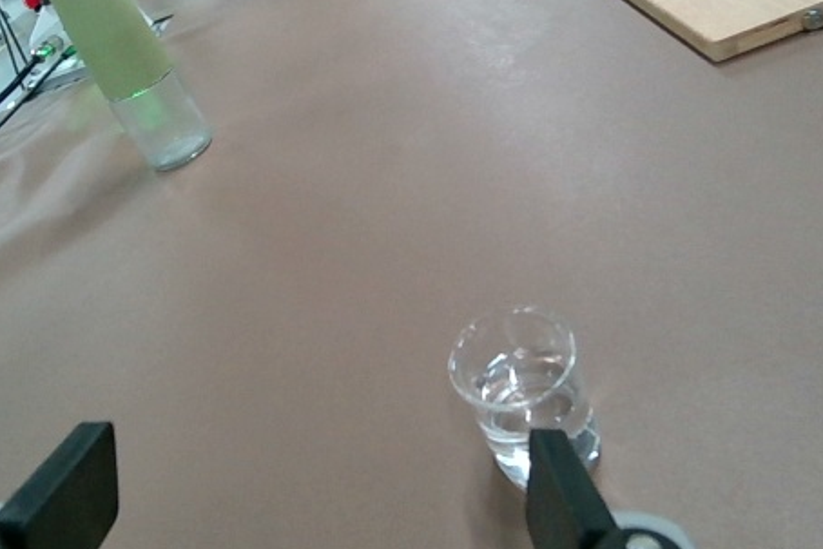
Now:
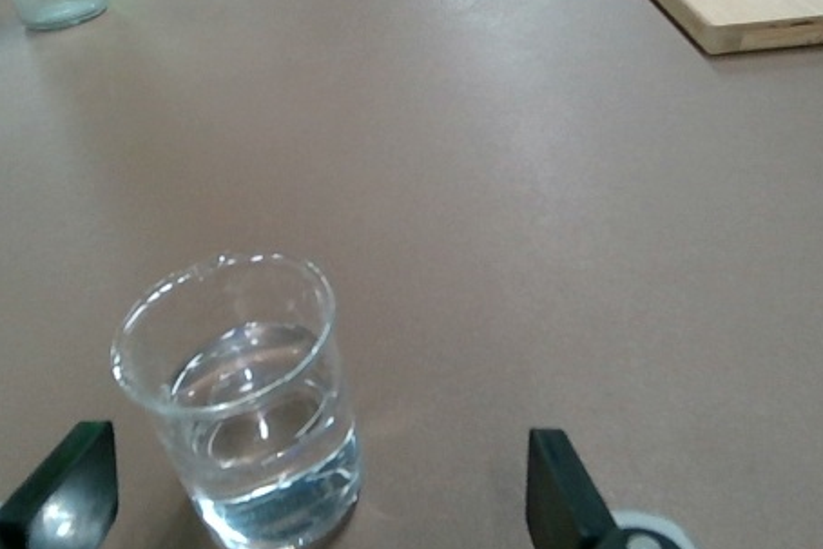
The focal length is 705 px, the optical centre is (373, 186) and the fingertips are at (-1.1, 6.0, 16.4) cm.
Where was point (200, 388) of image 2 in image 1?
[493, 389]
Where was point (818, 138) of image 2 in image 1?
[816, 113]
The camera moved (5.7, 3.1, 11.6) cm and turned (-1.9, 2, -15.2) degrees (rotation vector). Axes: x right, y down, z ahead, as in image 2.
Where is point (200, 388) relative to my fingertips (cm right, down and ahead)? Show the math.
In image 1: (493, 389)
Lens distortion: small
Without the rotation = (493, 389) rotated by (1.9, -2, 15.2) degrees = (414, 384)
Parallax in x = 414 - 200 = 214 px
Pixels from centre = 414 - 373 = 41 px
Depth = (focal length * move right - pixels from centre * move ahead) / parallax = (705 * 5.7 - 41 * 11.6) / 214 = (4018.5 - 475.6) / 214 = 3542.9 / 214 = 16.6 cm
Right of the camera = (x - centre x) * depth / focal length = (200 - 373) * 16.6 / 705 = -4.1 cm
Down from the camera = (y - centre y) * depth / focal length = (388 - 186) * 16.6 / 705 = 4.8 cm
Offset = (right, down, depth) - fingertips = (-4.1, 4.8, 16.6) - (-1.1, 6.0, 16.4) = (-3.0, -1.2, 0.2) cm
Between the fingers? maybe
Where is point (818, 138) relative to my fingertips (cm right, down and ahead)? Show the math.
In image 1: (816, 113)
Lens distortion: small
Without the rotation = (816, 113) rotated by (1.9, -2, 15.2) degrees = (790, 205)
Parallax in y = 205 - 138 = 67 px
Pixels from centre = 205 - 186 = 19 px
Depth = (focal length * move down - pixels from centre * move ahead) / parallax = (705 * 3.1 - 19 * 11.6) / 67 = (2185.5 - 220.4) / 67 = 1965.1 / 67 = 29.3 cm
Right of the camera ≈ 18.7 cm
Down from the camera ≈ -2.0 cm
Offset = (right, down, depth) - fingertips = (18.7, -2.0, 29.3) - (-1.1, 6.0, 16.4) = (19.8, -8.0, 12.9) cm
Between the fingers? no
